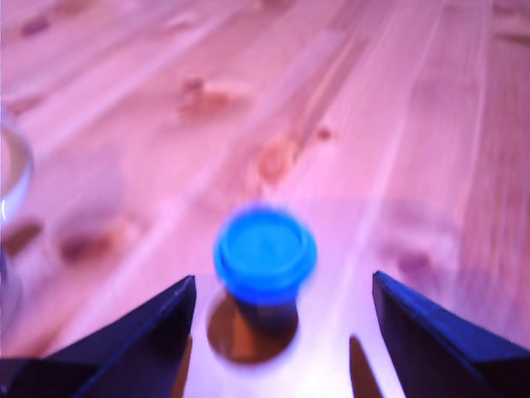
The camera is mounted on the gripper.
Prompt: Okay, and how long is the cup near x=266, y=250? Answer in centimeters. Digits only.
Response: 4.6

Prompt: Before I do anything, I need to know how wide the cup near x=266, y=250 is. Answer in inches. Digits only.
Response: 1.3

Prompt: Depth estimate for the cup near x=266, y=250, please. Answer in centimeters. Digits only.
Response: 12.8

